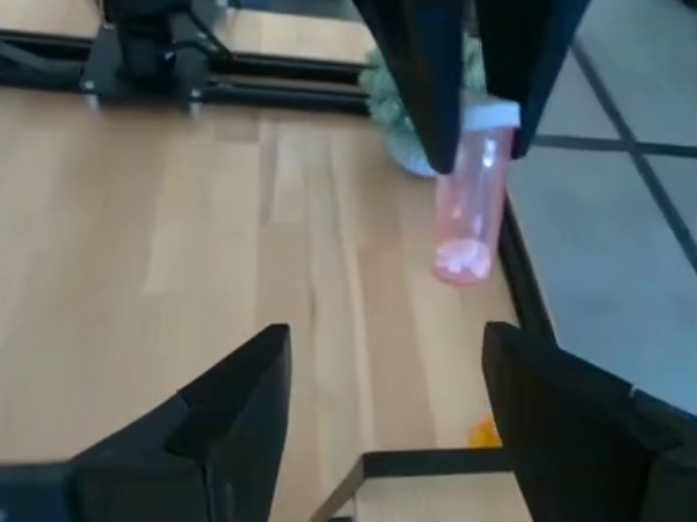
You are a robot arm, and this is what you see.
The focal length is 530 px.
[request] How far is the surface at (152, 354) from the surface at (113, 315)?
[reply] 5 centimetres.
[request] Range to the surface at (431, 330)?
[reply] 47 centimetres.
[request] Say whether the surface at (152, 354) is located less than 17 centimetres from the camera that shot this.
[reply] Nope.
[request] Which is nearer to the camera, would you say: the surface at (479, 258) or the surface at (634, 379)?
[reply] The surface at (479, 258).
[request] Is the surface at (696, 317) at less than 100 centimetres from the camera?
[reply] Nope.
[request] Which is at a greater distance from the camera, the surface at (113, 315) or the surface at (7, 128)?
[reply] The surface at (7, 128).
